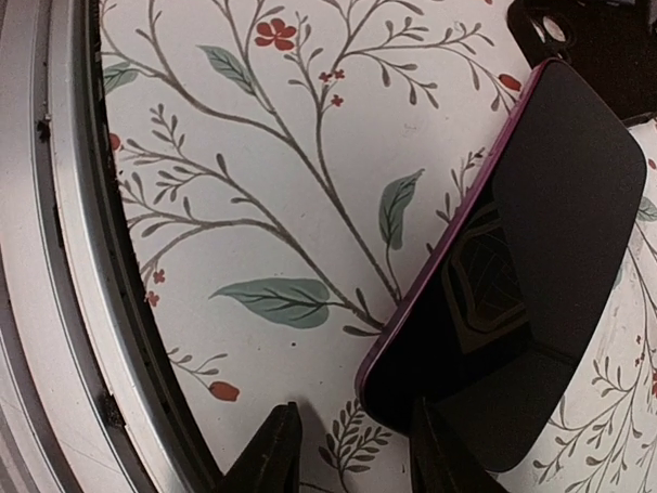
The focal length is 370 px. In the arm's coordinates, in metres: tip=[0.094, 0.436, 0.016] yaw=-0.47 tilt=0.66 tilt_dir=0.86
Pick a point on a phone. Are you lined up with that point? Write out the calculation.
Phone: pixel (520, 266)
Spot straight below the gripper: (347, 412)
Offset right in the picture ≈ 0.055 m
Offset up in the picture ≈ 0.042 m
Picture right, in the arm's axes = (cos(yaw), sin(yaw)) = (cos(-0.47), sin(-0.47)) = (0.892, -0.453)
Picture up, in the arm's axes = (-sin(yaw), cos(yaw)) = (0.453, 0.892)
Move = offset right · picture right + offset up · picture up = 0.055 · (0.892, -0.453) + 0.042 · (0.453, 0.892) = (0.068, 0.013) m
Goal = tip + move = (0.094, 0.436) + (0.068, 0.013) = (0.162, 0.449) m
Distance to move = √(0.068² + 0.013²) = 0.069 m
Lined up (within 0.02 m)? 0.069 ≥ 0.02, so no
